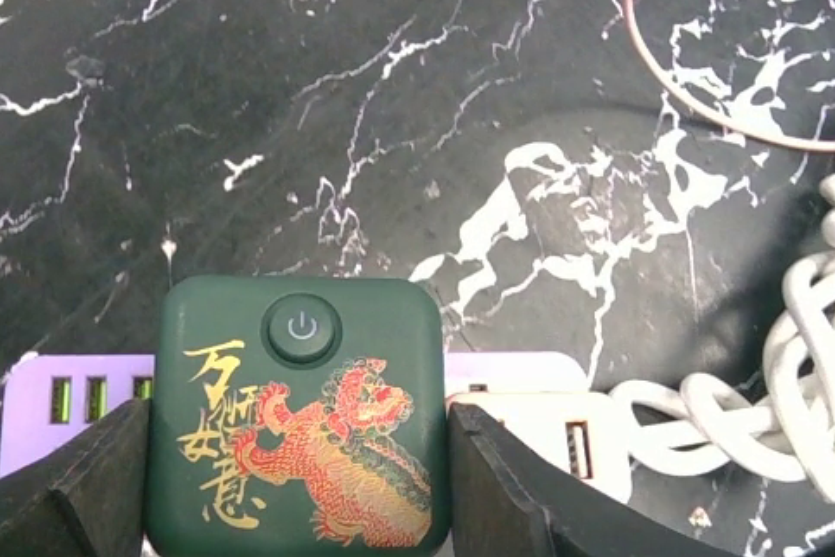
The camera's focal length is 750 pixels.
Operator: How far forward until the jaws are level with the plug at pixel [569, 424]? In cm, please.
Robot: Approximately 1.1 centimetres
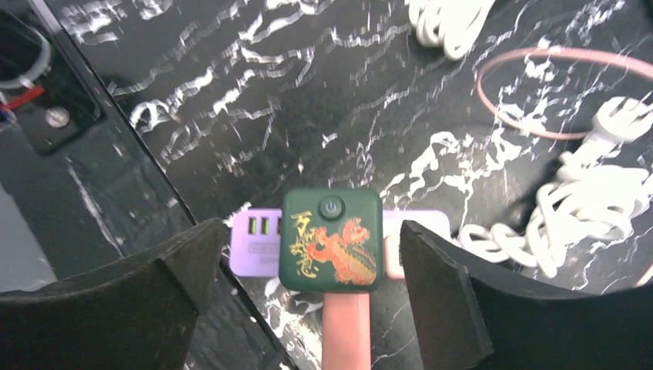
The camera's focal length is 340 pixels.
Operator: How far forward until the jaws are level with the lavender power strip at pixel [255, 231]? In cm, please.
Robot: Approximately 5.2 centimetres
